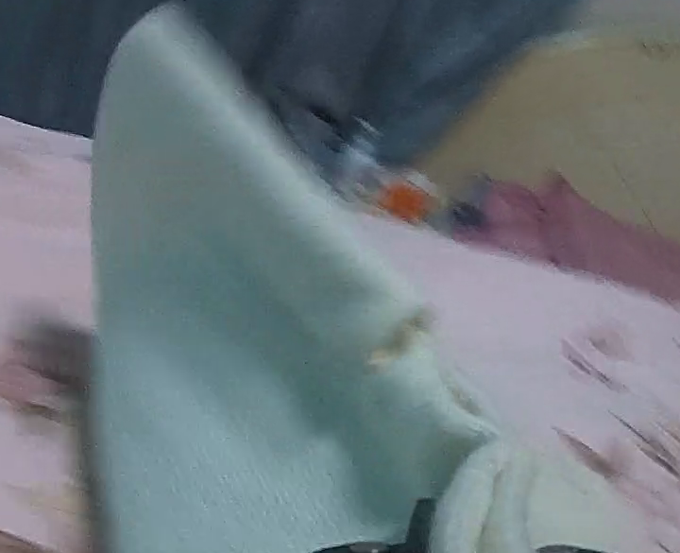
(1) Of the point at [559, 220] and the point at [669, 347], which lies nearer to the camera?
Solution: The point at [669, 347].
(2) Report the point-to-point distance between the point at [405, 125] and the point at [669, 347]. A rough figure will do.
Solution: 1.1 m.
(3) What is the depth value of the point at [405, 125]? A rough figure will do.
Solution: 1.5 m.
